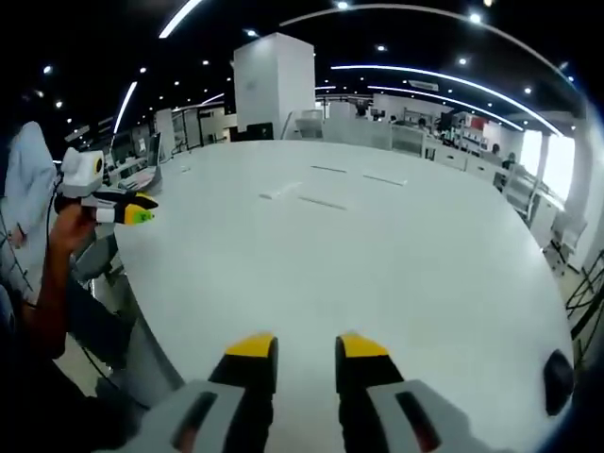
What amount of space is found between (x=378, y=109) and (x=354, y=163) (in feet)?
20.20

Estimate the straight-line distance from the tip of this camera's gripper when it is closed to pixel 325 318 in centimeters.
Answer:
4.9

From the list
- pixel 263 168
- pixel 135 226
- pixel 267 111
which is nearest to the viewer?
pixel 135 226

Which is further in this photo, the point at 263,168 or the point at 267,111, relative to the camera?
the point at 267,111

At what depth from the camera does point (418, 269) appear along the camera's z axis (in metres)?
0.22

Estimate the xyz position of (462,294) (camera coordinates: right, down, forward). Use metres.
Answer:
(0.187, 0.064, 0.174)

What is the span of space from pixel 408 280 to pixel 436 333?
74 millimetres

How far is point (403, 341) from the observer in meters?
0.14

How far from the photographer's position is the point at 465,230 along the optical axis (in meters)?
0.28

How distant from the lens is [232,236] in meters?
0.29

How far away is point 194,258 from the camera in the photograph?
0.25 m

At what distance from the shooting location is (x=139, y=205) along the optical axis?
0.827ft

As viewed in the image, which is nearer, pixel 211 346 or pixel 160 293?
pixel 211 346

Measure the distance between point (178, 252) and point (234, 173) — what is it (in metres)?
0.43

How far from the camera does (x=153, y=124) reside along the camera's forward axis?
3.81m

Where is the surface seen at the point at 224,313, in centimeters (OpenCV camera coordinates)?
(-7.9, 7.3, 17.7)

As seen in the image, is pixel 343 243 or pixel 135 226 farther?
pixel 135 226

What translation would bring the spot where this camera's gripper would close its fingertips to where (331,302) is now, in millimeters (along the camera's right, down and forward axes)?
(15, 6, 60)

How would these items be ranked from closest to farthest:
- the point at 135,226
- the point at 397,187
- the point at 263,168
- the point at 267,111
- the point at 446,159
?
1. the point at 135,226
2. the point at 397,187
3. the point at 263,168
4. the point at 446,159
5. the point at 267,111

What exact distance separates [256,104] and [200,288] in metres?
3.00

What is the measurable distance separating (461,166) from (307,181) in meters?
2.08

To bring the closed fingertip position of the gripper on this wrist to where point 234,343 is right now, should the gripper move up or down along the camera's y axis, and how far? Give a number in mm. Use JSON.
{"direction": "down", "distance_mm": 35}

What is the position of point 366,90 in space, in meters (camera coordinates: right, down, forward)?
(1.905, -4.601, 4.614)

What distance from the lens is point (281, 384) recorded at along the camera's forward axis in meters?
0.12

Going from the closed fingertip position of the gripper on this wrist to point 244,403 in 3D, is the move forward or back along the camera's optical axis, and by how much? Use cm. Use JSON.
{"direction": "back", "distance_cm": 7.9}

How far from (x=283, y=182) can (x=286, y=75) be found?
106.87 inches

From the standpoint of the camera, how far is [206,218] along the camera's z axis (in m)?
0.35
